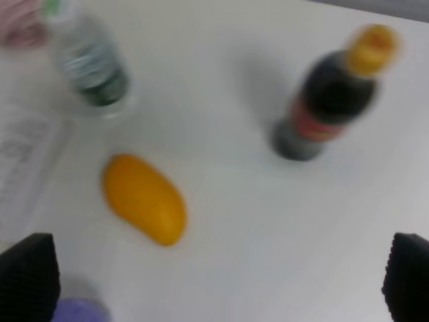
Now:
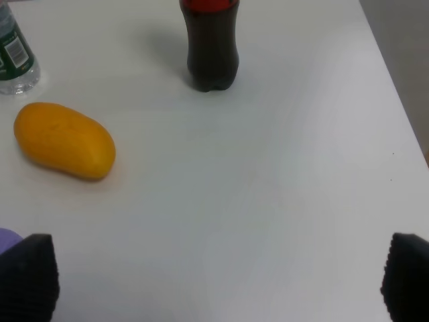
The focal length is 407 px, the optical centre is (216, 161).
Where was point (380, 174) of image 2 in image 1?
hidden
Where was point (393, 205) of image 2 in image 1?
out of view
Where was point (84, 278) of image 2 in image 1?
out of view
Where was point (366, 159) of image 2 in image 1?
hidden
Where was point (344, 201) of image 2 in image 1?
out of view
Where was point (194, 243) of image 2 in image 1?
out of view
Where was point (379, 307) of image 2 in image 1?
out of view
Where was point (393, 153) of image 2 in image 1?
out of view
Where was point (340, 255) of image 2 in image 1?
out of view
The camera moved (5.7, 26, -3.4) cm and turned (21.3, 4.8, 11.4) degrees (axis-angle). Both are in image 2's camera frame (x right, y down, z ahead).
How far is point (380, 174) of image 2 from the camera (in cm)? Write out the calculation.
Match in image 1: hidden, so can't triangulate
Depth ≈ 43.3 cm
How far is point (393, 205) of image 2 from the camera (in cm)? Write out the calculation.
Match in image 1: out of view, so can't triangulate
Depth ≈ 41.1 cm
